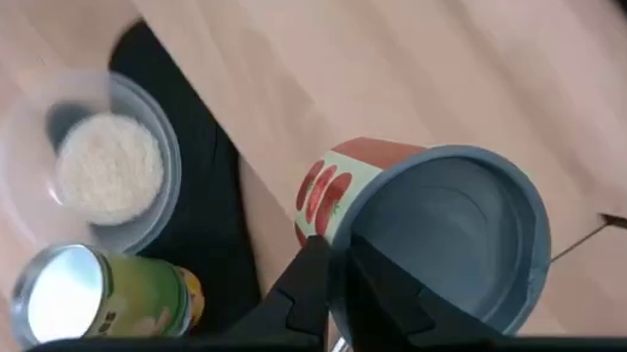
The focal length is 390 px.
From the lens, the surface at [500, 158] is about 0.105 metres away.
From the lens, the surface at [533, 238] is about 0.114 metres away.
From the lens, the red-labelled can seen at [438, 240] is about 0.119 metres away.
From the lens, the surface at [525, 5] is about 0.340 metres away.
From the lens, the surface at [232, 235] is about 0.348 metres away.
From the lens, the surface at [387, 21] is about 0.305 metres away.
